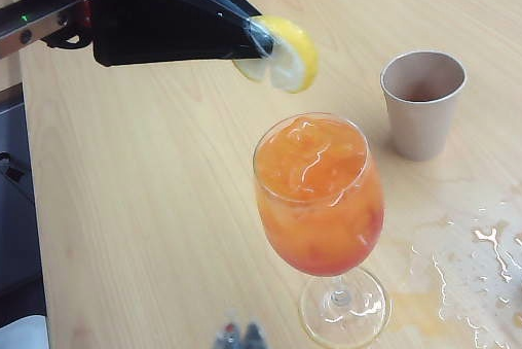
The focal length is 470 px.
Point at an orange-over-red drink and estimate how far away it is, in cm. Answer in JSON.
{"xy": [319, 189], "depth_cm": 24.3}
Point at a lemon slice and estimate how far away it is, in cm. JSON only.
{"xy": [292, 64], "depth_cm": 22.8}
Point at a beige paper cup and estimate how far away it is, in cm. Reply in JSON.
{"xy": [421, 83], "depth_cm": 47.5}
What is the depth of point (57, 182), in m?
0.563
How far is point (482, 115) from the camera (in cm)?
51.5
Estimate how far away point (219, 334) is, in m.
0.407
